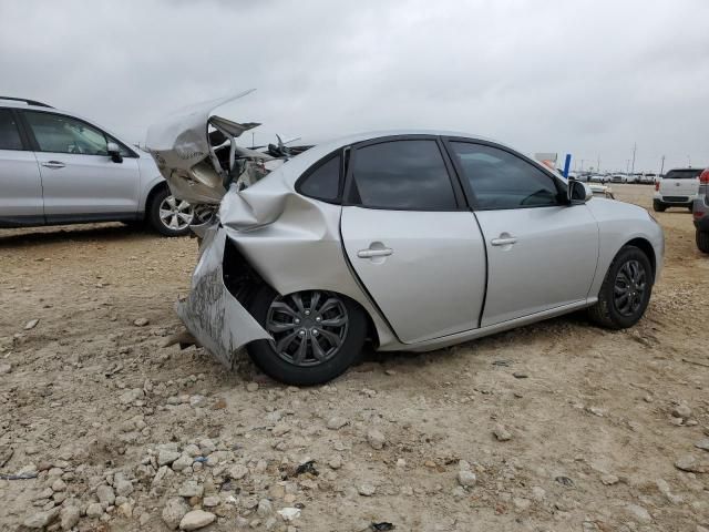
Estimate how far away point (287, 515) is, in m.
2.262
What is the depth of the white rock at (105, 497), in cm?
233.6
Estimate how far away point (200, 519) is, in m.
2.193
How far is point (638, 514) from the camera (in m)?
2.295
